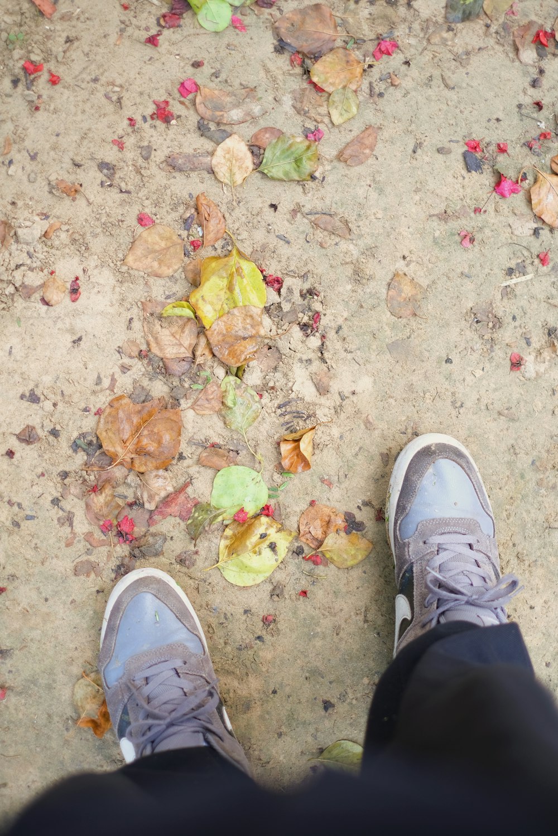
[request] is the dry fallen leaf located at [140, 433] thinner than 5 centimeters across
Write 1 for yes and 0 for no.
[reply] 0
[request] need width of the gray sneaker located at [442, 540]
Measure in cm. Reply in plain English.
[reply] The width across the gray sneaker located at [442, 540] works out to 10.6 centimeters.
[request] To grasp the shoe lace knot located at [465, 578], what opening width is needed (cm)? Reply in plain English.
[reply] The true width of the shoe lace knot located at [465, 578] is 9.4 centimeters.
